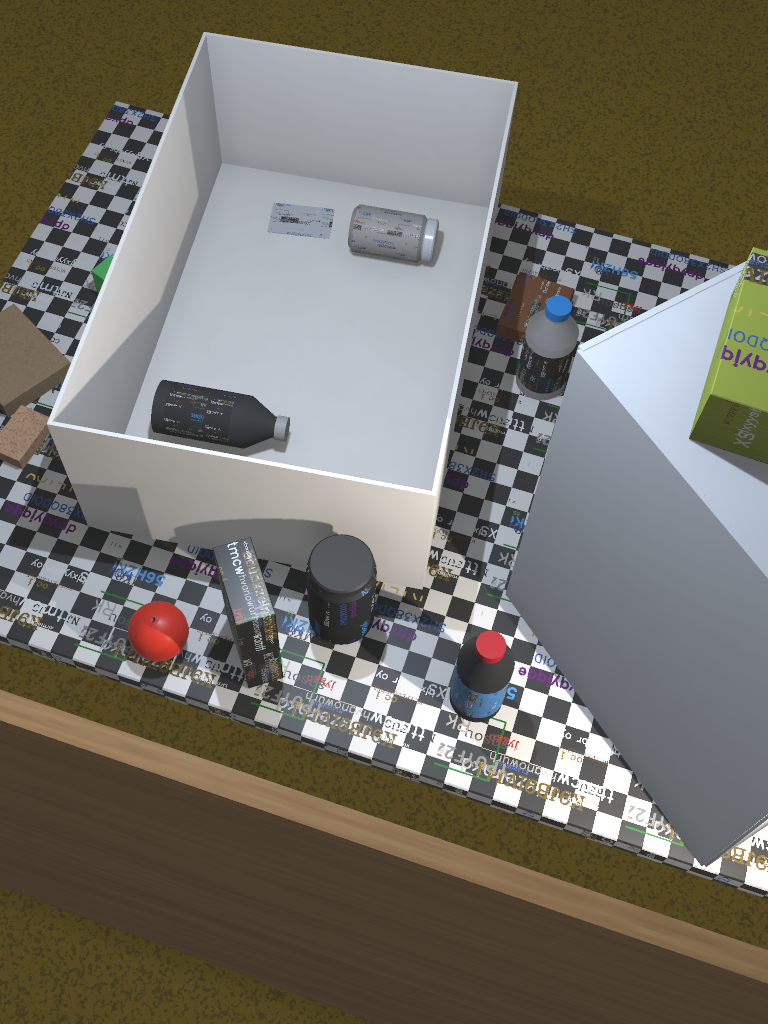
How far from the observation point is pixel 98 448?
1203mm

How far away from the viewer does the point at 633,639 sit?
109.5cm

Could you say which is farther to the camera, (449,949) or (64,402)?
(64,402)

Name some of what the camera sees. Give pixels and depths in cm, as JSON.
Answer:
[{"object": "bottle", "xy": [214, 416], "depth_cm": 137.7}]

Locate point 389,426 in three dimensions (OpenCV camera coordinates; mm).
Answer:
(7, -106, 1449)

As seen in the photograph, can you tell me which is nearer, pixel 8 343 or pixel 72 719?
pixel 72 719

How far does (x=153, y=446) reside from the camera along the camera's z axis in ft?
3.86

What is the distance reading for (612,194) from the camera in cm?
253.4

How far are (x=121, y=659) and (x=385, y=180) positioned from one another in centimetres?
76.4

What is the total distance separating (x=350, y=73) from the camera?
1472mm

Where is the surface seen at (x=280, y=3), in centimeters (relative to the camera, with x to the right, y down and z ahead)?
(-24.8, -122.0, 279.8)

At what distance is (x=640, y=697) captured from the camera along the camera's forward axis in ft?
3.75

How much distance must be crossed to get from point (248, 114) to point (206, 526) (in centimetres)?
60.5

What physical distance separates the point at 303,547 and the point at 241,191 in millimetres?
592

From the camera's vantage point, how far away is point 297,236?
1.59 meters

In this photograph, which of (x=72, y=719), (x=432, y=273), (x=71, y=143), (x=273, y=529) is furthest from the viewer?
(x=71, y=143)

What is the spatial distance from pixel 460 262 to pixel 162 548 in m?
0.57

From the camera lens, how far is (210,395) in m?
1.39
